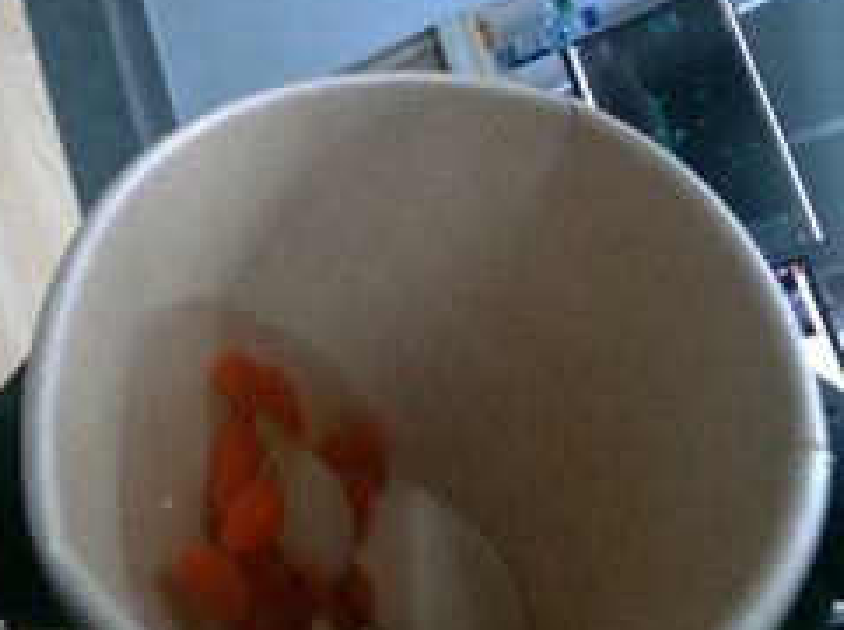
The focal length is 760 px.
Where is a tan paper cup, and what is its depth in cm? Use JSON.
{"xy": [411, 232], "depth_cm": 11.2}
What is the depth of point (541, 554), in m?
0.124
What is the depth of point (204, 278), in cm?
9.8
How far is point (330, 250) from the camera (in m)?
0.113
